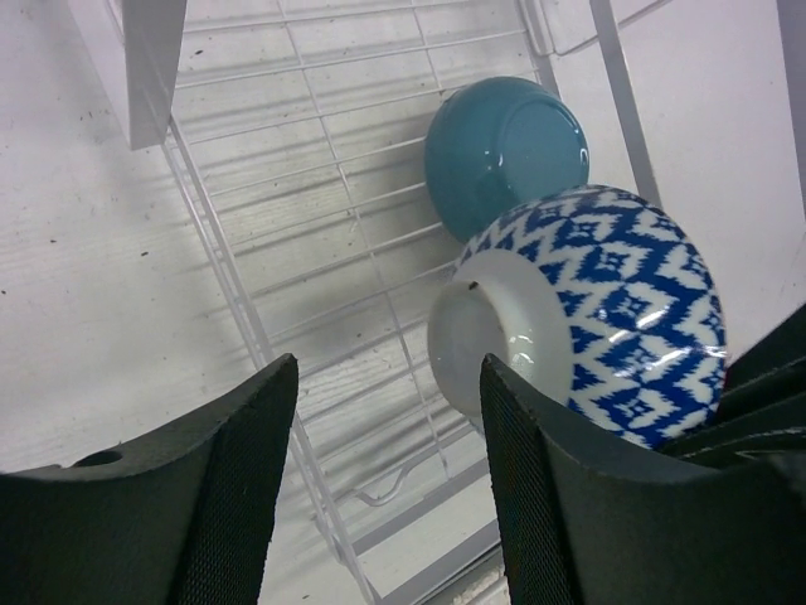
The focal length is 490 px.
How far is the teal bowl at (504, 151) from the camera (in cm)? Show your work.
Physical span ≈ 9.7 cm
Edges: (426, 184), (571, 113)
Apparent span = √((571 − 426)² + (184 − 113)²) = 161 px
Depth = focal length × physical span / apparent span = 490 × 9.7 / 161 = 29.5 cm
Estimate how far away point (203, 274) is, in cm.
28.1
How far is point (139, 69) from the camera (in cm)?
13.9
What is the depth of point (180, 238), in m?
0.28
